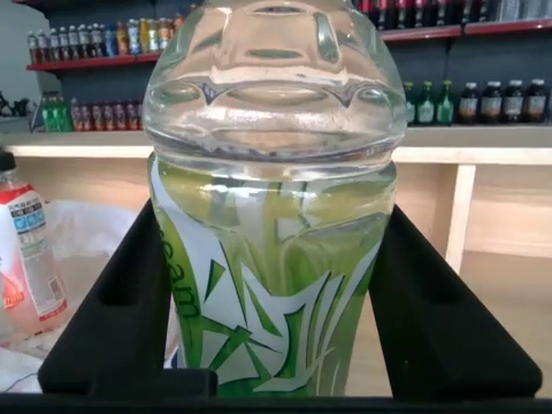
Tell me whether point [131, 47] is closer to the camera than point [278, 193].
no
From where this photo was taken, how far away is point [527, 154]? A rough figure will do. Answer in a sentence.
The picture puts point [527, 154] at a depth of 44 centimetres.
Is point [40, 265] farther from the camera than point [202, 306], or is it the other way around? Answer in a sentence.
Comparing point [202, 306] and point [40, 265], the more distant object is point [40, 265].
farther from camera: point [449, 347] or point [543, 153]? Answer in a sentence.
Of the two, point [449, 347] and point [543, 153], the farther is point [543, 153].
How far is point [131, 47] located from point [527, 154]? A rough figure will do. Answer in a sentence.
As the crow flies, point [131, 47] to point [527, 154] is 195 centimetres.
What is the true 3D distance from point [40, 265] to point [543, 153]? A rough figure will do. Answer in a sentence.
As the crow flies, point [40, 265] to point [543, 153] is 56 centimetres.
